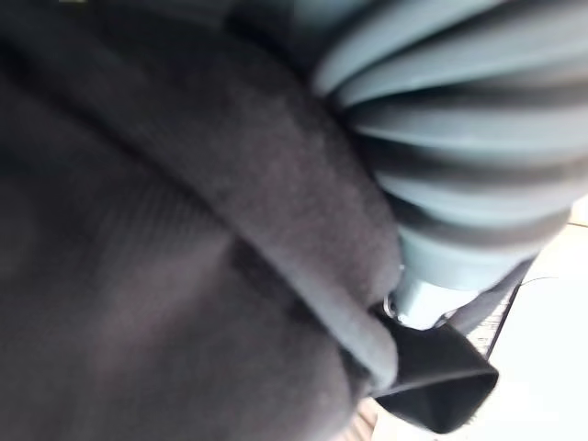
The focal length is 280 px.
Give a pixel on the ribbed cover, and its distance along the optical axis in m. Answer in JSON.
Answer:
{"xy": [459, 138], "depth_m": 0.062}

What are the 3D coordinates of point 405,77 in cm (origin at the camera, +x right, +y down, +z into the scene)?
(2.2, -3.3, 6.0)

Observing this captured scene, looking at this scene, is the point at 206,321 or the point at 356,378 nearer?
the point at 206,321

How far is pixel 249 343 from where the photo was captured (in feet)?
0.204

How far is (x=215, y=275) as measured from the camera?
6.0 centimetres

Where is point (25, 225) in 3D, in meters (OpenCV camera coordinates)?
(-0.047, -0.001, 0.047)

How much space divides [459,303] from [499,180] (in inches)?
2.23

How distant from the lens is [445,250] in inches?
3.25

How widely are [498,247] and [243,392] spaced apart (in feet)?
0.253

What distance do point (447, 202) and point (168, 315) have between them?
7.1 cm

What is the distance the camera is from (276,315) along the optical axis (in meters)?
0.067

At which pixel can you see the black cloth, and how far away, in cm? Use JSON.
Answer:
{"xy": [185, 277], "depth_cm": 5.6}

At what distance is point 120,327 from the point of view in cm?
5.2

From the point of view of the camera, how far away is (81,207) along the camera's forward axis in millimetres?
51

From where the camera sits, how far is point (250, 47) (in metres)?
0.060

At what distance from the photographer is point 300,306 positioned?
6.9 cm

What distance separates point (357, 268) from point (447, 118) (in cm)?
4.1
